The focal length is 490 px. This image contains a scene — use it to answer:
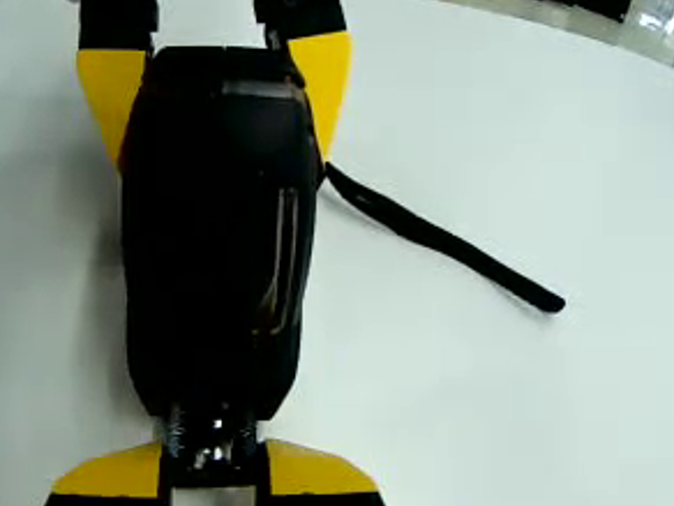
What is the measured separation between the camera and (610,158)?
0.312m

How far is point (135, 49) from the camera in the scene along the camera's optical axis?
125mm

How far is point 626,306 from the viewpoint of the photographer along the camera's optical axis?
21.4 cm

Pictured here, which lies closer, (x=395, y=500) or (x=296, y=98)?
(x=296, y=98)

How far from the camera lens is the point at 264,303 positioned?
0.108m

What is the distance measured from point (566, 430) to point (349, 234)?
12.1 centimetres

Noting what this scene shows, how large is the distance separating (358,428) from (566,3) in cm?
508.7

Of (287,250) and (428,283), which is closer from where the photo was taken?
(287,250)

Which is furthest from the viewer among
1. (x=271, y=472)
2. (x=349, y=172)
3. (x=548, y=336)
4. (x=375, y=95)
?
(x=375, y=95)

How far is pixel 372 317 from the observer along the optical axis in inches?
7.06

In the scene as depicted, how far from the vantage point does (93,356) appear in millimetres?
142

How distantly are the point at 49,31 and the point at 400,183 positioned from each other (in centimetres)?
28.2

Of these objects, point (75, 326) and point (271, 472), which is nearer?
point (271, 472)

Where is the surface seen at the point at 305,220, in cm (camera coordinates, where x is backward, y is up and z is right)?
(-10.7, 0.7, -0.7)

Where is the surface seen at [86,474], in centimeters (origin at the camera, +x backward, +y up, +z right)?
(-7.9, -4.5, -4.6)

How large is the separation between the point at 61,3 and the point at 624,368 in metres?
0.472

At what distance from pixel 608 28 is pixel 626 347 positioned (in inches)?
184.93

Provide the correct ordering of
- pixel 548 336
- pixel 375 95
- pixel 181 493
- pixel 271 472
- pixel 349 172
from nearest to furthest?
pixel 271 472 → pixel 181 493 → pixel 548 336 → pixel 349 172 → pixel 375 95

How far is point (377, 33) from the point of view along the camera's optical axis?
0.368 meters

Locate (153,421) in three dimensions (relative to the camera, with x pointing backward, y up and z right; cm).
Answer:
(-13.4, -5.2, -5.3)

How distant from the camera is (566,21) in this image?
3397 mm

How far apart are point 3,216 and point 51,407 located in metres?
0.095

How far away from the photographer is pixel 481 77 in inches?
13.72
